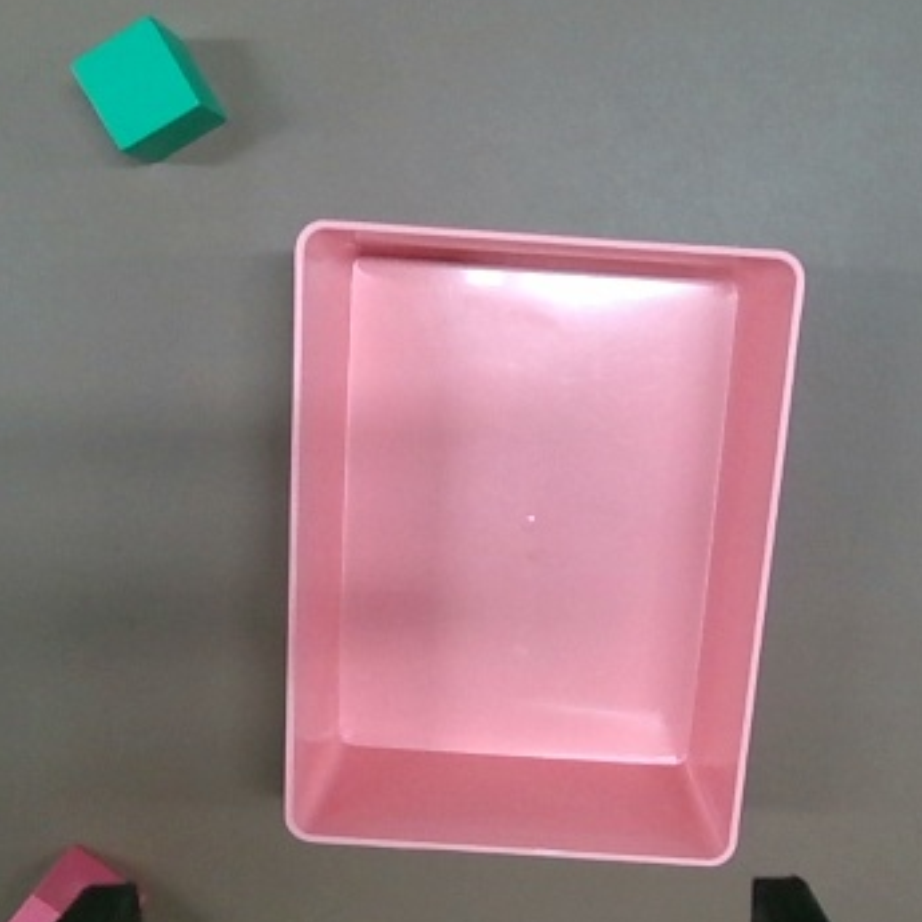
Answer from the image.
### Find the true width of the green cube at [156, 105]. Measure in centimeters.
5.4 centimeters.

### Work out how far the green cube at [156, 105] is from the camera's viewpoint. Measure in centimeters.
52.1 centimeters.

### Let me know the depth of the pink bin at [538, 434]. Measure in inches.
23.8 inches.

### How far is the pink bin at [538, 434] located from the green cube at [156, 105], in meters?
0.266 meters.

